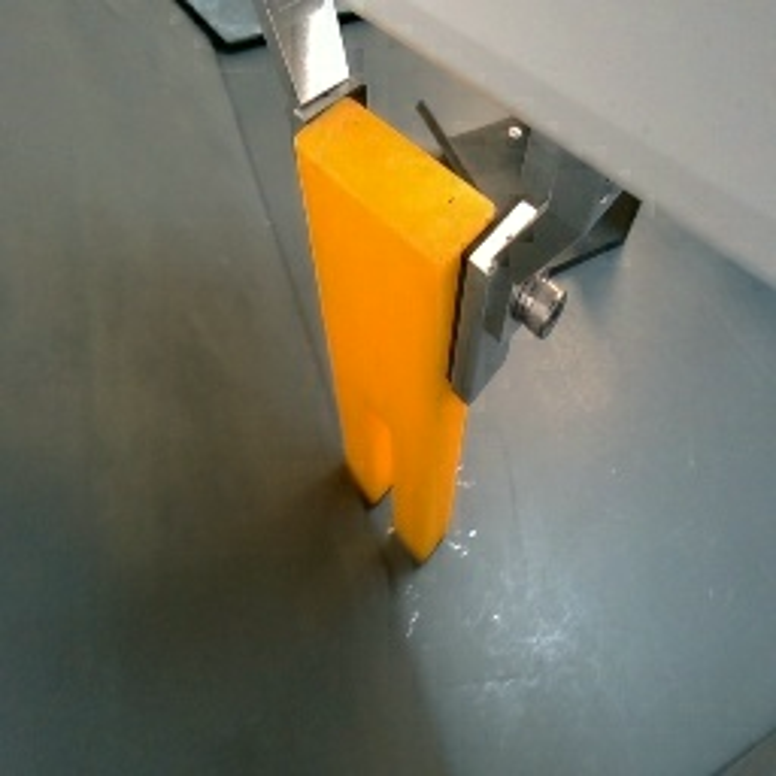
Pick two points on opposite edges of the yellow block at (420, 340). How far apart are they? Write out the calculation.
Physical size ≈ 13.6 cm
Edge pixels: (385, 125), (449, 514)
Apparent size = √((449 − 385)² + (514 − 125)²) = 394 px
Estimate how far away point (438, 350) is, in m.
0.127
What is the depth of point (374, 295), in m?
0.132
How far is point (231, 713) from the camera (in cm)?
13.7
